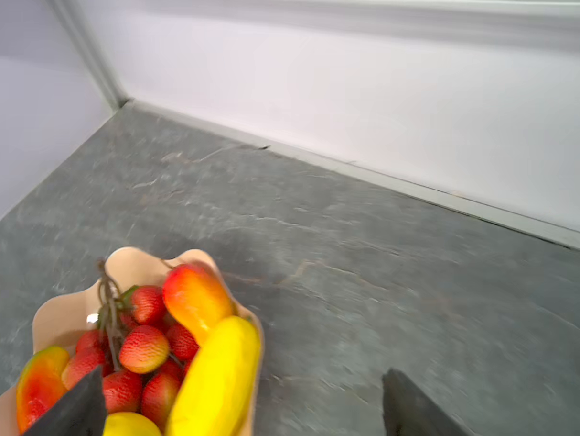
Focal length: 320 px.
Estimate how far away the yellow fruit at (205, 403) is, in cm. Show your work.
Physical size ≈ 5.3 cm
Opposite edges: (178, 392), (243, 420)
Size in the image = √((243 − 178)² + (420 − 392)²) = 71 px
Distance = focal length × physical size / size in the image = 320 × 5.3 / 71 = 23.9 cm
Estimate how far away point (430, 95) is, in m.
0.345
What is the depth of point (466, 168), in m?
0.376
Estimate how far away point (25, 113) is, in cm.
59.4
